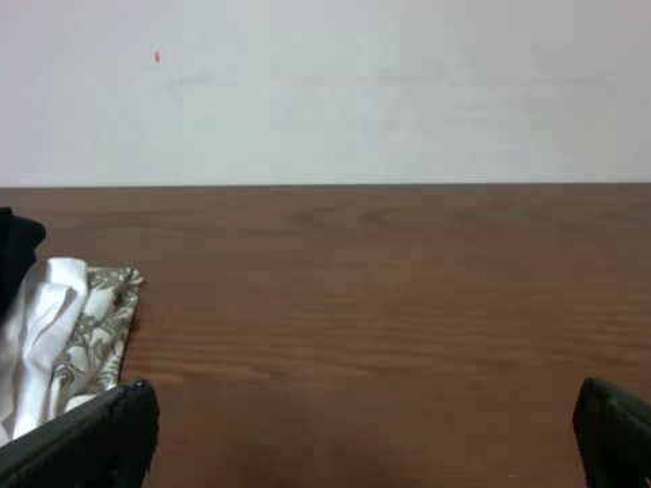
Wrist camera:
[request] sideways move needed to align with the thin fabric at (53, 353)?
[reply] 18.6 centimetres left
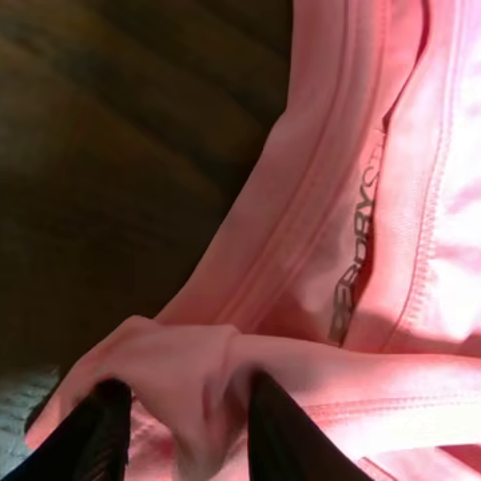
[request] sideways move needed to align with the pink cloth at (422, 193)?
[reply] 6.4 centimetres right
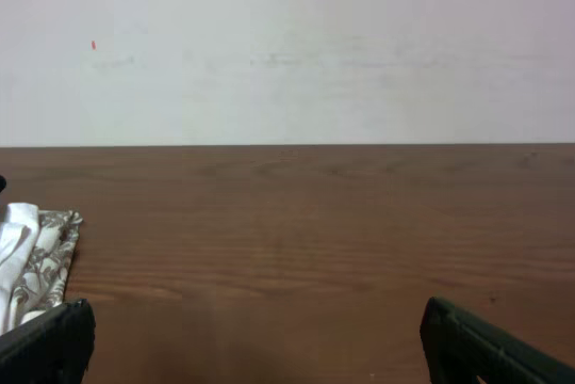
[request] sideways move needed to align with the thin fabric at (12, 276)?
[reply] 18.7 centimetres left
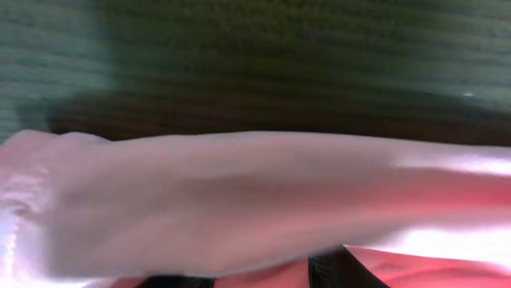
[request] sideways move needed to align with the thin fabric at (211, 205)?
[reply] 1.2 centimetres left
